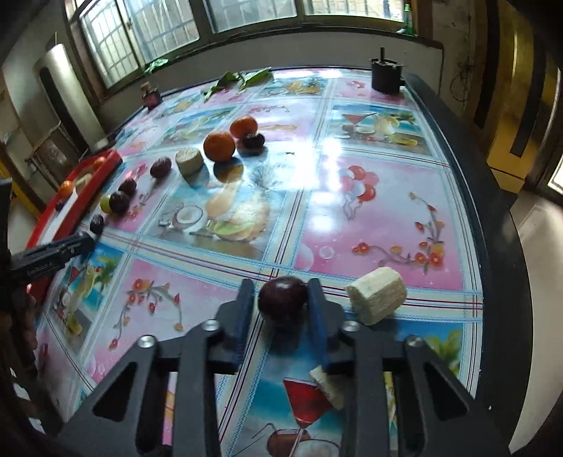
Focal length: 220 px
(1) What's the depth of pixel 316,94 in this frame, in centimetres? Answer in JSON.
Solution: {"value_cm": 30.7}
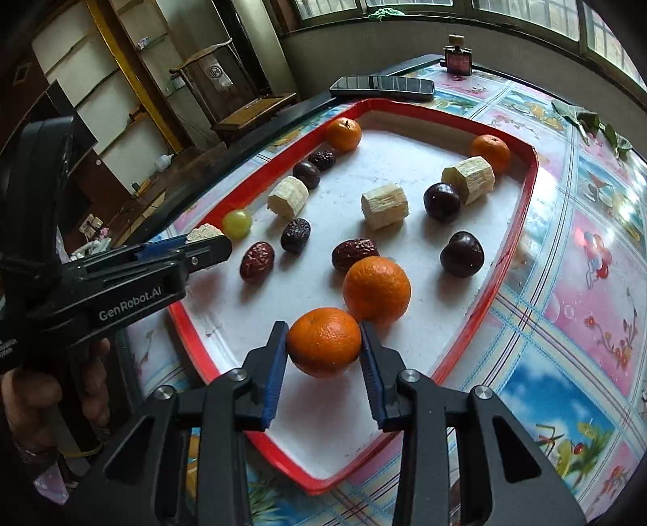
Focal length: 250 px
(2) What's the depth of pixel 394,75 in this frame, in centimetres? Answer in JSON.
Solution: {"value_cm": 35.6}
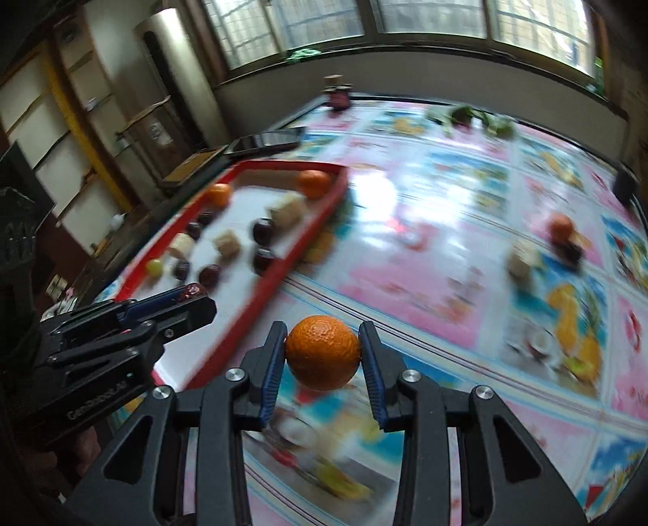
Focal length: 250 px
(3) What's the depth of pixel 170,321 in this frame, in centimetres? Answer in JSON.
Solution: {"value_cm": 12.3}
